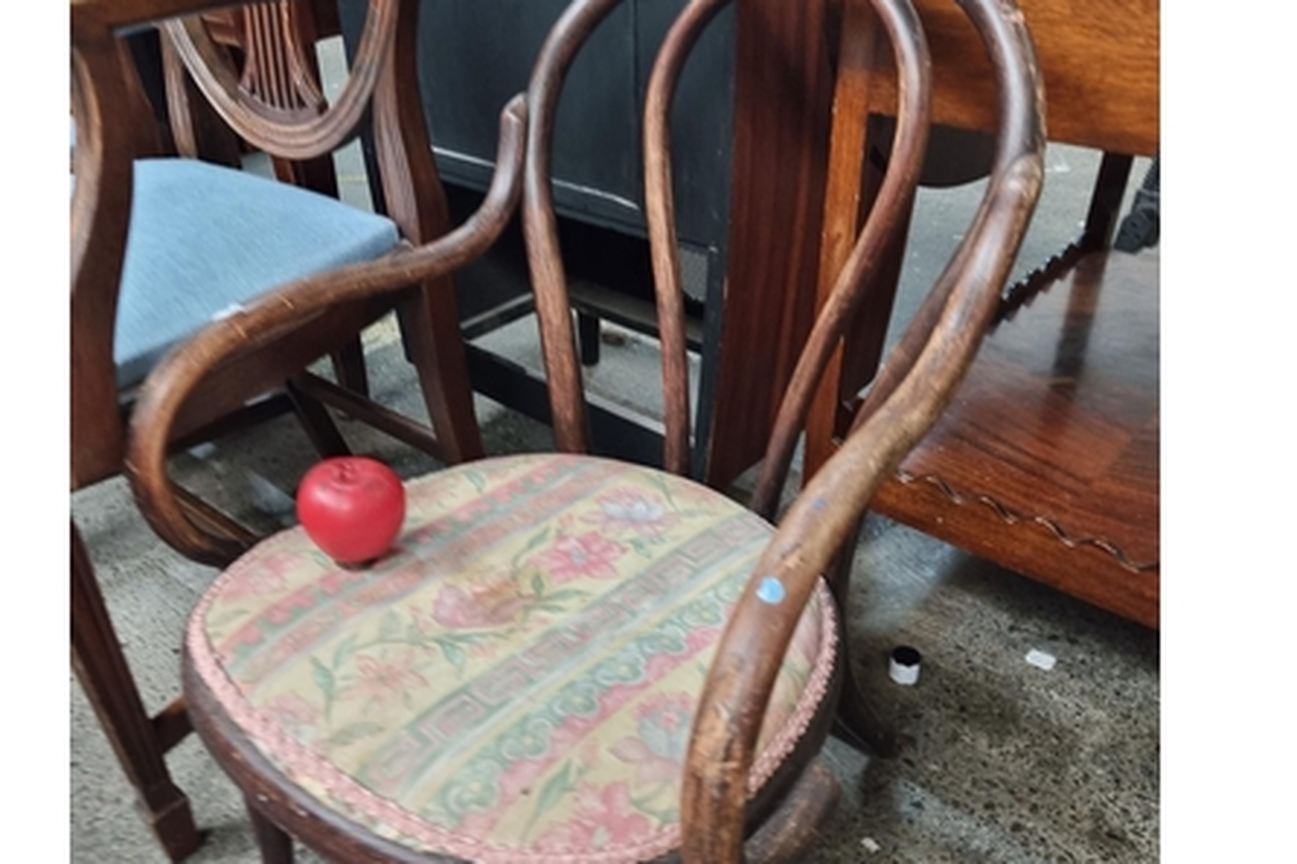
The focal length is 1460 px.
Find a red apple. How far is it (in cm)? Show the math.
Position in the image: (350, 507)
Edge pixels: (315, 464), (385, 551)
Size in the image = √((385 − 315)² + (551 − 464)²) = 112 px
Actual size ≈ 7.3 cm
Distance = focal length × actual size ÷ size in the image = 1460 × 7.3 ÷ 112 = 95.2 cm
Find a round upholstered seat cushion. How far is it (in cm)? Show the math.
Position in the image: (501, 661)
Edge pixels: (205, 685), (833, 626)
Size in the image = √((833 − 205)² + (685 − 626)²) = 631 px
Actual size ≈ 39.2 cm
Distance = focal length × actual size ÷ size in the image = 1460 × 39.2 ÷ 631 = 90.7 cm
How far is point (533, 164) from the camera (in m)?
1.060
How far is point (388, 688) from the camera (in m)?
0.886
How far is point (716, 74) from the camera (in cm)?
131.2
